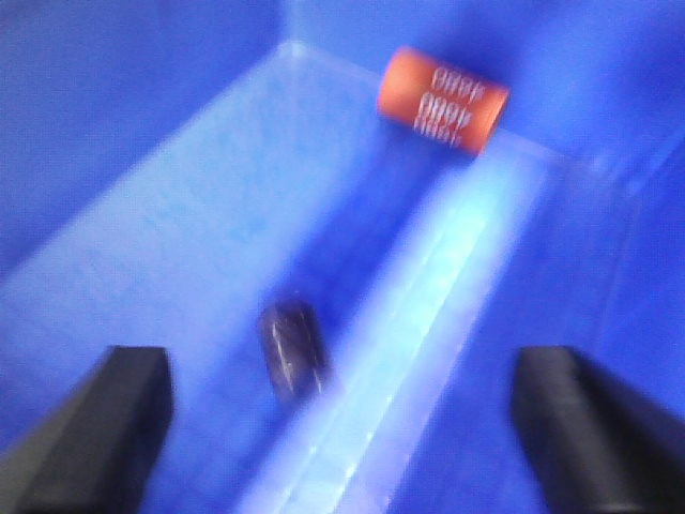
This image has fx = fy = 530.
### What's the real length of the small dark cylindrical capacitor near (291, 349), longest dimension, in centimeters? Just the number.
5.8

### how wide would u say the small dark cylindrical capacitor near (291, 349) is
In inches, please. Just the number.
1.3

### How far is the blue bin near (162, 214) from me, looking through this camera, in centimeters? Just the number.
34.5

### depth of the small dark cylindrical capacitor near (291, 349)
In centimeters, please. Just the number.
29.0

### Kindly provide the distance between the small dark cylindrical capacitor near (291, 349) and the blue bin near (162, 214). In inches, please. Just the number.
5.1

